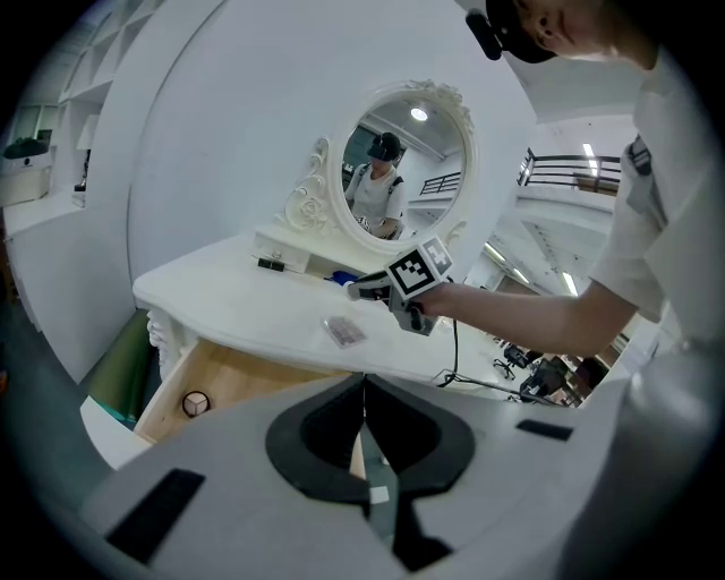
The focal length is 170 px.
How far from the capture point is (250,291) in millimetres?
331

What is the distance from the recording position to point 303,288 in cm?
44.7

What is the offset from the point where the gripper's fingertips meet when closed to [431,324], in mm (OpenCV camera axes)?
(120, 11, 192)

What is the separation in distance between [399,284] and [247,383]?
35.4 centimetres

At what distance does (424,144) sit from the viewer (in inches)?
152.14

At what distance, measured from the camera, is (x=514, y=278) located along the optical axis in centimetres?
460.7

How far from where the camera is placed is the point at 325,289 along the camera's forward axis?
505mm

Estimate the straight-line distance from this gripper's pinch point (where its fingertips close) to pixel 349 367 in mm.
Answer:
208

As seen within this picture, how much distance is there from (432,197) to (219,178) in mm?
5830

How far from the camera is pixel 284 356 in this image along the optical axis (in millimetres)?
255

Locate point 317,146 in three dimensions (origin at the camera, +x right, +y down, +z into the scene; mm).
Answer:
(-147, -474, 455)

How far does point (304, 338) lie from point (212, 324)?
0.511 ft

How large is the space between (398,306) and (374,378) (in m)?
0.188

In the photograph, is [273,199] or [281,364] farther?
[273,199]

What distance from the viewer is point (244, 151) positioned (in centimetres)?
43.1

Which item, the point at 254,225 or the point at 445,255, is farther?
the point at 254,225

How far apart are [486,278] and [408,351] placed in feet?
20.769

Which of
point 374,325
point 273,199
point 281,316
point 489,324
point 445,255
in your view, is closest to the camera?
point 489,324

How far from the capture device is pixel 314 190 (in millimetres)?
508

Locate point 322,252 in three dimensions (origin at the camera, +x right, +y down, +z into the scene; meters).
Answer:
(-0.121, -0.116, 0.502)

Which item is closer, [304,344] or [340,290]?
[304,344]

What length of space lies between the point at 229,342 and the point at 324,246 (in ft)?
1.363

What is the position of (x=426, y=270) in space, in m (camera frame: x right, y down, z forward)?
(0.090, -0.028, 0.229)

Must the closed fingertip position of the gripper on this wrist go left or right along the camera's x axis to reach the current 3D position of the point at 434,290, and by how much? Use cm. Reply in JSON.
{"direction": "right", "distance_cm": 10.7}

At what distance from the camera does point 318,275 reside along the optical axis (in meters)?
0.567

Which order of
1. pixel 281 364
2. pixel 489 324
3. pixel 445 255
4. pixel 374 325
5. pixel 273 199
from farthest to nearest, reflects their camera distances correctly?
pixel 273 199 → pixel 374 325 → pixel 281 364 → pixel 445 255 → pixel 489 324

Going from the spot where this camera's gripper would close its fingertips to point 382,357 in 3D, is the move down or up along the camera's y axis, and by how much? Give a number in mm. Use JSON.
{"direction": "down", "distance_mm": 88}
